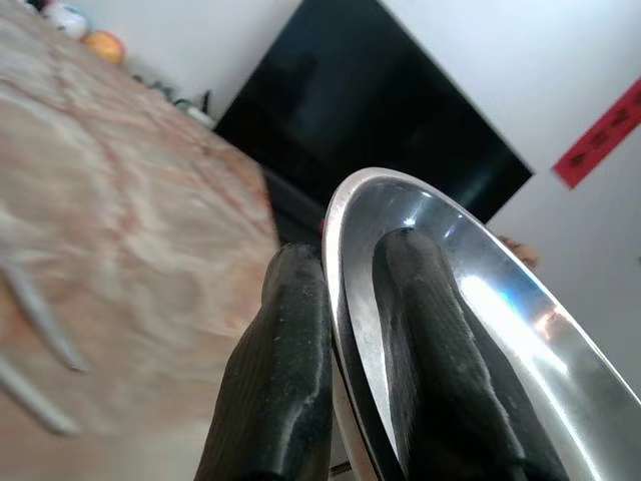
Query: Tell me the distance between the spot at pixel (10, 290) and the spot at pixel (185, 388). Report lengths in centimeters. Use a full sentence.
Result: The distance from the spot at pixel (10, 290) to the spot at pixel (185, 388) is 11.7 cm.
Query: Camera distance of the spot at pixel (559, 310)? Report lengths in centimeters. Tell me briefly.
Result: The spot at pixel (559, 310) sits 21.4 cm from the camera.
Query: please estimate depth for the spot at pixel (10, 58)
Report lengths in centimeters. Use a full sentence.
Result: The camera's distance to the spot at pixel (10, 58) comes out to 47.6 cm.
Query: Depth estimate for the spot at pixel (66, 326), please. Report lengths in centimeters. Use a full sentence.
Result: The range from the camera to the spot at pixel (66, 326) is 23.9 cm.
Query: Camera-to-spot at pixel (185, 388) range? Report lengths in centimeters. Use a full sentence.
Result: Along the camera's viewing axis, the spot at pixel (185, 388) is 26.2 cm out.
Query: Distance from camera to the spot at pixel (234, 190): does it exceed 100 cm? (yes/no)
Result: no
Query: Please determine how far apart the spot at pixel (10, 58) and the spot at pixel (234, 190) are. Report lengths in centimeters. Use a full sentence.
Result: The distance of the spot at pixel (10, 58) from the spot at pixel (234, 190) is about 30.8 cm.
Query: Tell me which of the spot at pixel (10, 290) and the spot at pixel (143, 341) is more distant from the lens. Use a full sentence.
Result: Between the spot at pixel (10, 290) and the spot at pixel (143, 341), the greater distance from the camera belongs to the spot at pixel (143, 341).
